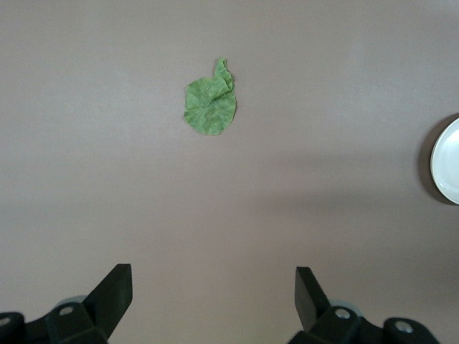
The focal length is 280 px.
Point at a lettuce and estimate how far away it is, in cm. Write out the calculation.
Pixel: (210, 106)
Edges: (185, 96), (234, 96)
Size in pixels = 234 - 185 = 49 px
Real size ≈ 10.0 cm
Distance from the camera = focal length * real size / size in pixels = 280 * 10.0 / 49 = 57.1 cm
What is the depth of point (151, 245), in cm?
61.1
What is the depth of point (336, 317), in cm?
10.3
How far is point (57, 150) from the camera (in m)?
0.579
